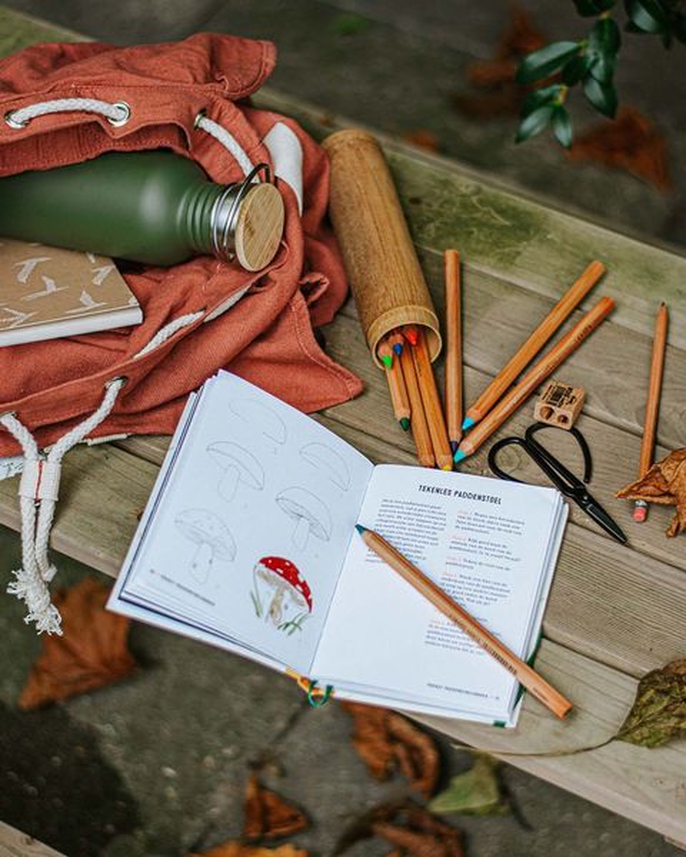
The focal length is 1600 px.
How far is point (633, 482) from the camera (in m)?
1.126
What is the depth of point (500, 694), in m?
1.011
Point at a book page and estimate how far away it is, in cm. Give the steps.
Location: (249, 524)
Endpoints: (232, 639), (272, 396)
Size in the image = √((272 - 232)² + (639 - 396)²) = 246 px
Real size ≈ 16.1 cm
Depth = focal length × real size / size in the image = 1600 × 16.1 / 246 = 104.7 cm
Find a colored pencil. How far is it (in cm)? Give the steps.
Location: (653, 404)
Endpoints: (639, 522), (662, 302)
Size in the image = √((662 - 639)² + (522 - 302)²) = 221 px
Real size ≈ 16.1 cm
Depth = focal length × real size / size in the image = 1600 × 16.1 / 221 = 116.6 cm
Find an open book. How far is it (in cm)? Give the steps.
Location: (315, 569)
Endpoints: (152, 496), (538, 624)
Size in the image = √((538 - 152)² + (624 - 496)²) = 407 px
Real size ≈ 26.7 cm
Depth = focal length × real size / size in the image = 1600 × 26.7 / 407 = 105.0 cm
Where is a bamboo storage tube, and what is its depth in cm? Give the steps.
Location: (378, 242)
Endpoints: (343, 133), (432, 359)
Size in the image = √((432 - 343)² + (359 - 133)²) = 243 px
Real size ≈ 18.2 cm
Depth = focal length × real size / size in the image = 1600 × 18.2 / 243 = 119.8 cm
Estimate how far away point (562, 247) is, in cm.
128.1
